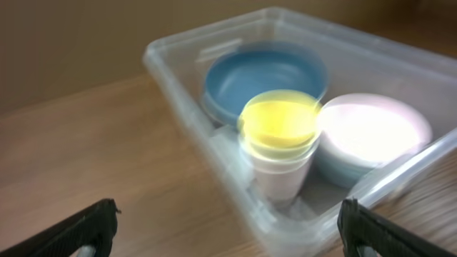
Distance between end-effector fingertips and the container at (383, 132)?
25.5 centimetres
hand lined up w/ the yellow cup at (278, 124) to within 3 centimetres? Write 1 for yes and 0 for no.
0
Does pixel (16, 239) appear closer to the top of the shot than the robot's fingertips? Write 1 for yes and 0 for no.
0
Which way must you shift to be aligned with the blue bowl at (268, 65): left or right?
Right
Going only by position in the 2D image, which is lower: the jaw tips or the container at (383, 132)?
The jaw tips
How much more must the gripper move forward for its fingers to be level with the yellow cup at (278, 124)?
15.3 centimetres
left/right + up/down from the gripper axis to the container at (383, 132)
Right: 18.2 centimetres, then down: 5.1 centimetres
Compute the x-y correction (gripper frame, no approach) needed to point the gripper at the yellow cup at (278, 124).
Right: 5.3 centimetres, then down: 3.2 centimetres
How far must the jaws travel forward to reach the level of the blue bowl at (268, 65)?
37.7 centimetres
